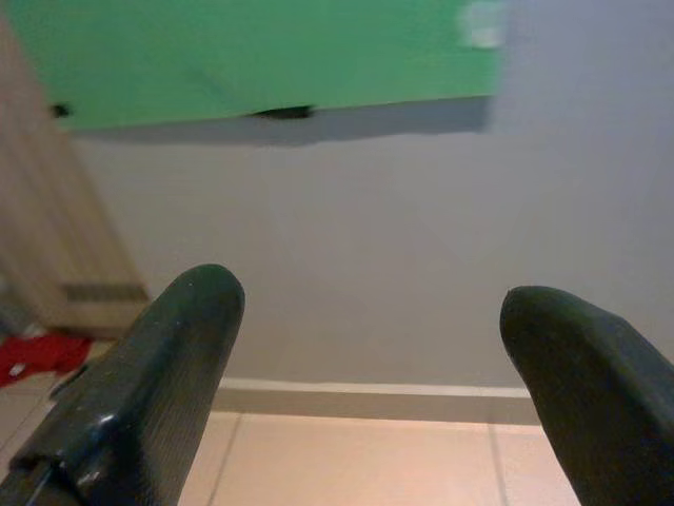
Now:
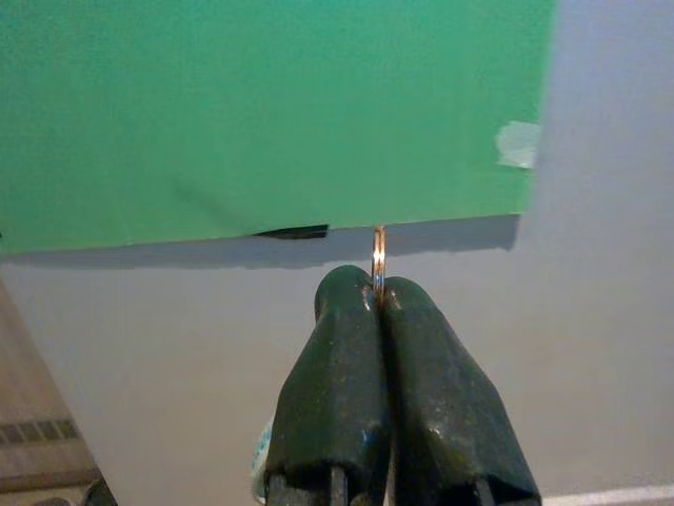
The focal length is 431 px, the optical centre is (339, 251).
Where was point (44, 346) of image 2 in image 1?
[108, 209]
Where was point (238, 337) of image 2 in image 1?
[249, 209]
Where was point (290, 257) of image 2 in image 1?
[283, 137]
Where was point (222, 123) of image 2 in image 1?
[215, 12]
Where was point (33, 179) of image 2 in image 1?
[82, 66]
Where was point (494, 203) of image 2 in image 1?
[461, 85]
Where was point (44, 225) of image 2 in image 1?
[95, 105]
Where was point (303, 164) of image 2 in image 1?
[284, 49]
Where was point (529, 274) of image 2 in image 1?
[505, 160]
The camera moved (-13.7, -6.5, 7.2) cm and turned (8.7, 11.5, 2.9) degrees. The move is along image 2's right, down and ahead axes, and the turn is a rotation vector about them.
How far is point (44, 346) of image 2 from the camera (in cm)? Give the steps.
In image 1: (108, 209)
Lens distortion: small
Corrected for the turn = (108, 209) rotated by (-8.7, -11.5, -2.9) degrees = (-19, 289)
Parallax in x = -19 - 44 = -63 px
Pixels from centre = -19 - 339 = -358 px
Depth = (focal length · move right - pixels from centre · move ahead) / parallax = (431 · (-13.7) - (-358) · 7.2) / (-63) = (-5904.7 - (-2577.6)) / (-63) = -3327.1 / (-63) = 52.8 cm
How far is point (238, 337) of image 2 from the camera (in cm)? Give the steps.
In image 1: (249, 209)
Lens distortion: small
Corrected for the turn = (249, 209) rotated by (-8.7, -11.5, -2.9) degrees = (153, 281)
Parallax in x = 153 - 238 = -85 px
Pixels from centre = 153 - 339 = -186 px
Depth = (focal length · move right - pixels from centre · move ahead) / parallax = (431 · (-13.7) - (-186) · 7.2) / (-85) = (-5904.7 - (-1339.2)) / (-85) = -4565.5 / (-85) = 53.7 cm
